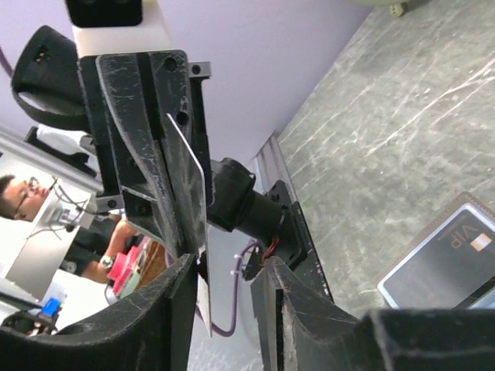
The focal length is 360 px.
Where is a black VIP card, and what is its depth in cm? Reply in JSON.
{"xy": [464, 259], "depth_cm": 24.8}
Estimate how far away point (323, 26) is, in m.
0.649
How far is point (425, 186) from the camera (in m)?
0.332
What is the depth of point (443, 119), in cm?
35.1
